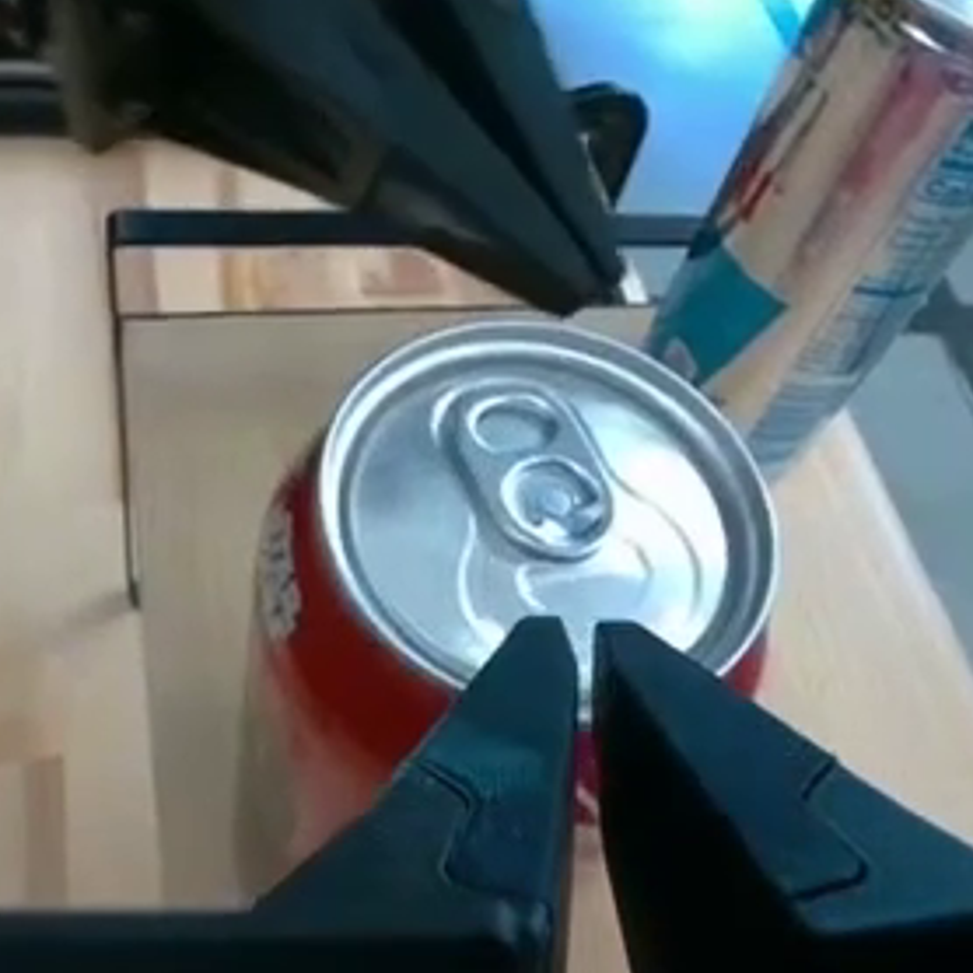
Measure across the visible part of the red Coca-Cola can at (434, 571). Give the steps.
Actual span ~ 6.4 cm
Endpoints: (253, 638), (746, 457)
Span in pixels = sqrt((746 - 253)**2 + (638 - 457)**2) = 525 px
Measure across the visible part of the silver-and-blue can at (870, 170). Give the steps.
Actual span ~ 4.9 cm
Endpoints: (769, 95), (965, 241)
Span in pixels = sqrt((965 - 769)**2 + (241 - 95)**2) = 244 px
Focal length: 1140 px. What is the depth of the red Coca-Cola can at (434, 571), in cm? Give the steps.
Distance from the camera = focal length * actual span / span in pixels = 1140 * 6.4 / 525 = 13.9 cm
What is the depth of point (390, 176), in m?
0.155
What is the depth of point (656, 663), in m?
0.093
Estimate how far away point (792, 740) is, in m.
0.079
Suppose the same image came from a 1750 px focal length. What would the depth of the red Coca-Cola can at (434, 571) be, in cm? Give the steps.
Distance from the camera = focal length * actual span / span in pixels = 1750 * 6.4 / 525 = 21.3 cm
